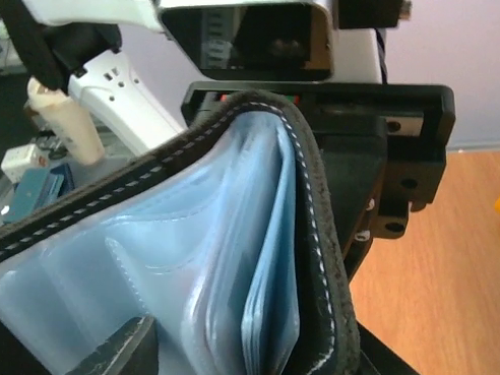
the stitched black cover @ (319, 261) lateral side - Right.
